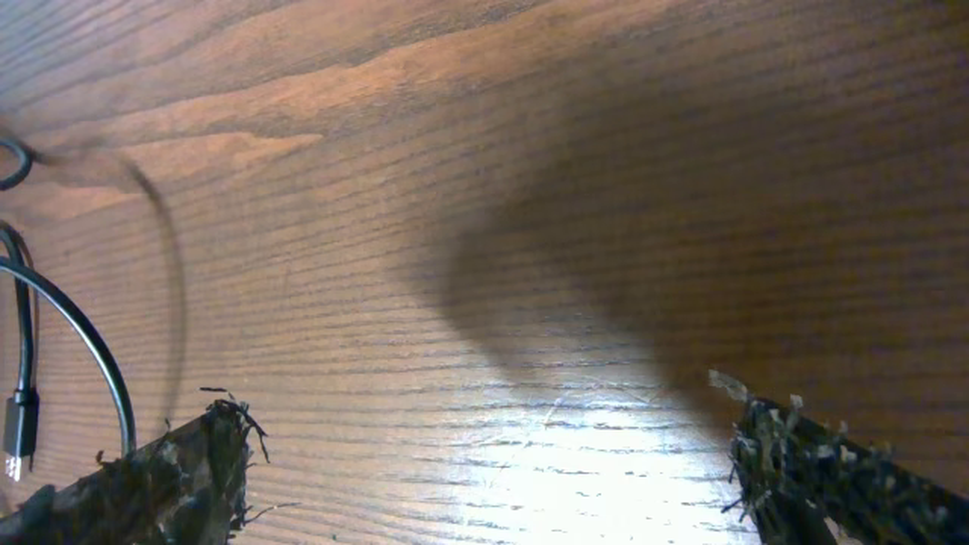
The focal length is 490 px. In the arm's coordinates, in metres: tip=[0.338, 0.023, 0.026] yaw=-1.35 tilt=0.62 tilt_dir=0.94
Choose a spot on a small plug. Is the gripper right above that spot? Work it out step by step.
Small plug: at (24, 401)
Where the gripper would land: (540, 408)
Offset right in the image ≈ -0.262 m
Offset up in the image ≈ -0.027 m
Image right, in the arm's axes = (cos(yaw), sin(yaw)) = (cos(-1.35), sin(-1.35)) = (0.219, -0.976)
Image up, in the arm's axes = (-sin(yaw), cos(yaw)) = (0.976, 0.219)
Move = offset right × image right + offset up × image up = -0.262 × (0.219, -0.976) + (-0.027) × (0.976, 0.219) = (-0.084, 0.250) m
New position = tip + move = (0.338, 0.023) + (-0.084, 0.250) = (0.254, 0.273) m
Length of the move = √((-0.084)² + 0.250²) = 0.264 m
Lined up (within 0.02 m)? 0.264 ≥ 0.02, so no
